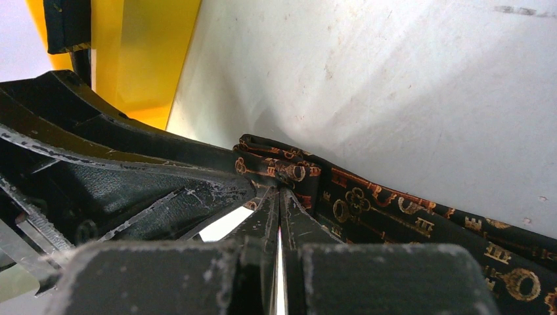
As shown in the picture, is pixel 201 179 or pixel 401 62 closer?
pixel 401 62

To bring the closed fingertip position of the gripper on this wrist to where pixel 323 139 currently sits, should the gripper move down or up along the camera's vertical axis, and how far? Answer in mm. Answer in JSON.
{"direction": "up", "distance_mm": 27}

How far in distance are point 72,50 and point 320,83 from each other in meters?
0.134

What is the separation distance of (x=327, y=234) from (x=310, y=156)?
2.38 inches

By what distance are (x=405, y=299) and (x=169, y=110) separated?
24.8cm

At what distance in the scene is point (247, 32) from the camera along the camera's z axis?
0.157 metres

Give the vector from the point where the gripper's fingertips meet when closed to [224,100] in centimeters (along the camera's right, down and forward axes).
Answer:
(-3.6, -5.6, 3.8)

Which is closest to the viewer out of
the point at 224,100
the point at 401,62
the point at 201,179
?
the point at 401,62

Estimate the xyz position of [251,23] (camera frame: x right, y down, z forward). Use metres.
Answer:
(-0.016, -0.073, 0.153)

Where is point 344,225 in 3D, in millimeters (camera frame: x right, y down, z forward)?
(28, 30, 125)

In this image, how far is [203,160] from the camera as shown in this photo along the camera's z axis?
15.8cm

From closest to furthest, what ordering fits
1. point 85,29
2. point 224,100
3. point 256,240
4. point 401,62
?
point 256,240 → point 401,62 → point 85,29 → point 224,100

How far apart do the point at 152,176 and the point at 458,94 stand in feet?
0.403

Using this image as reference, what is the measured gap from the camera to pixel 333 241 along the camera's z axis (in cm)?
7.7

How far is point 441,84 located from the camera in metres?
0.095

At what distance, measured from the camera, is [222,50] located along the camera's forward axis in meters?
0.176

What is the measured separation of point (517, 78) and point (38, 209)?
17.2 cm

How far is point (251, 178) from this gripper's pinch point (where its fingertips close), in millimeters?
16

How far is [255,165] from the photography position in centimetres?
14.9

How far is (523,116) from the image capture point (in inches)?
3.21

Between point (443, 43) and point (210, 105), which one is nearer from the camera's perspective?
point (443, 43)

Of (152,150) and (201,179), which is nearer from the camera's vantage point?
(201,179)

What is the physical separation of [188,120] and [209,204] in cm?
11.4

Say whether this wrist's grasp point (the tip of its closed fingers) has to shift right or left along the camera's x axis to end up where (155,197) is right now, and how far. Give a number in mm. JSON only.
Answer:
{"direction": "left", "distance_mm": 57}

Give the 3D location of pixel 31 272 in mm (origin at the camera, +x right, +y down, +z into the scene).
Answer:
(-113, 52, 127)

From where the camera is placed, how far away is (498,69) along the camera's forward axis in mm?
83

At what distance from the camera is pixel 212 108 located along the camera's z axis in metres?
0.200
